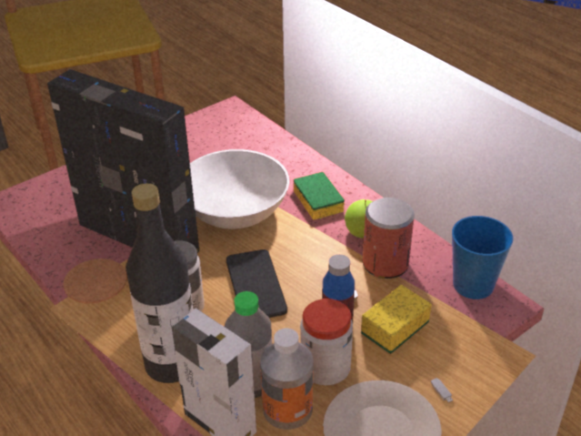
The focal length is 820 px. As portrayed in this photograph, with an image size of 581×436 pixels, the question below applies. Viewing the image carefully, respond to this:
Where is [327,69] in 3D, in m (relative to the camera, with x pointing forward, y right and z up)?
(1.644, 0.075, 0.298)

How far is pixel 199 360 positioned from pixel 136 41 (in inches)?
71.23

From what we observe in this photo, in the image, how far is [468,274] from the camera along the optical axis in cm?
120.0

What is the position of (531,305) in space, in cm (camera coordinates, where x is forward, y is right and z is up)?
(122.5, 36.4, -13.2)

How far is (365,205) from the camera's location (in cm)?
132.0

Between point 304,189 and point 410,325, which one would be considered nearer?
point 410,325

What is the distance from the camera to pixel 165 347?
1075 millimetres

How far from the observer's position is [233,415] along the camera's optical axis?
98.9 cm

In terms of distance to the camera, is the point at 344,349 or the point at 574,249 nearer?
the point at 344,349

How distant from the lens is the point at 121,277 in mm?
1278

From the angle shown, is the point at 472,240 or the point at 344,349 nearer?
the point at 344,349

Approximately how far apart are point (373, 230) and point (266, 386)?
1.031 feet

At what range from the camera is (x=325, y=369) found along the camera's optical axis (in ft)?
3.56

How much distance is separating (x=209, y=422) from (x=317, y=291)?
29.7 centimetres

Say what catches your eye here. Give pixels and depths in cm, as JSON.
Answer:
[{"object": "bottle", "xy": [156, 286], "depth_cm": 100.5}, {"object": "cup", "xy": [478, 268], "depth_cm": 118.3}, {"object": "box", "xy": [215, 376], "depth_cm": 96.1}]

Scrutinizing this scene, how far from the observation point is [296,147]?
155.2 cm

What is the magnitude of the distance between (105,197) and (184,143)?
0.19 m

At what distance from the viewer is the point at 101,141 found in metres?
1.22
